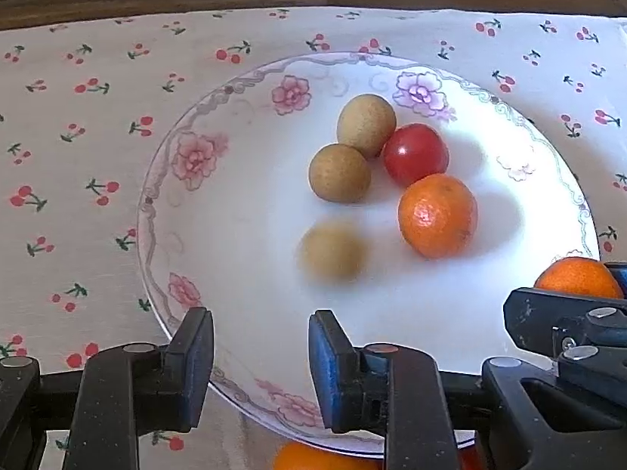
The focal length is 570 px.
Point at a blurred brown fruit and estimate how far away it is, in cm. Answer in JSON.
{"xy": [330, 252], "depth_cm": 21.6}
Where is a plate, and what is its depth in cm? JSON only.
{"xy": [222, 241], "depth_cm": 22.8}
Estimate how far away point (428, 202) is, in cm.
21.6
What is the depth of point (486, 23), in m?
0.326
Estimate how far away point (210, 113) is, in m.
0.243
